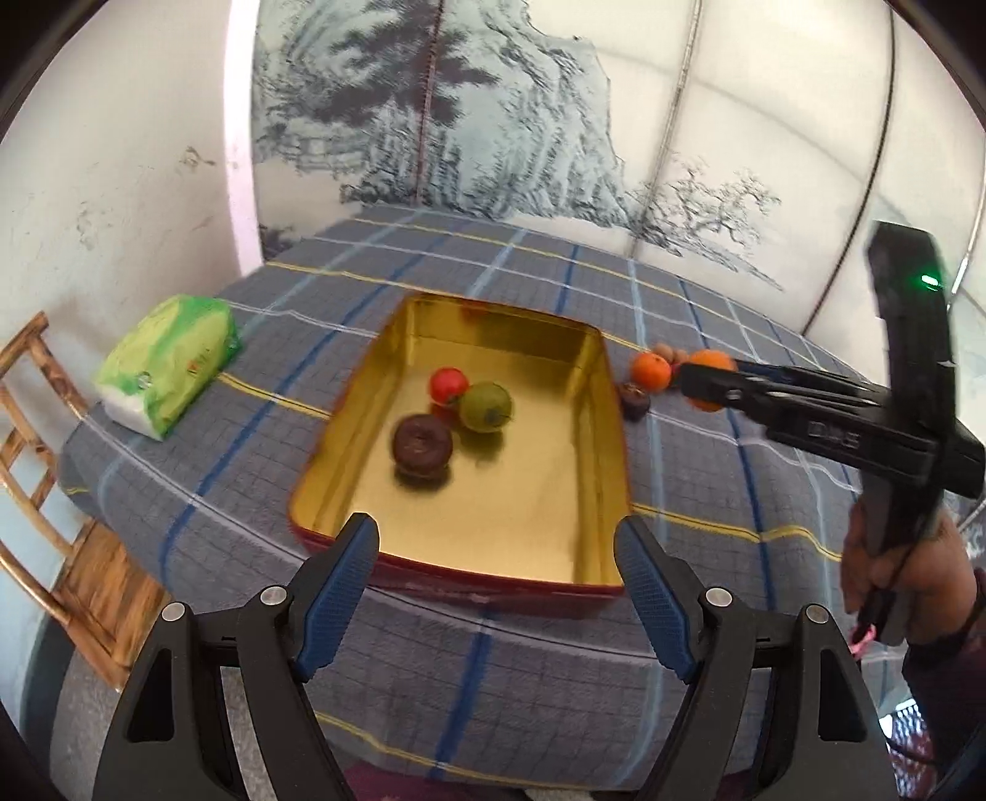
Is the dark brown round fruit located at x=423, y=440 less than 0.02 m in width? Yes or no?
no
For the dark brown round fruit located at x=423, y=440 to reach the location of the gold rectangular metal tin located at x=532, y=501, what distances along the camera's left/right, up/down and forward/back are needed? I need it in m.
right 0.070 m, down 0.042 m and forward 0.014 m
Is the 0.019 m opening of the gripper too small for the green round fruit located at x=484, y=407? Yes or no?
yes
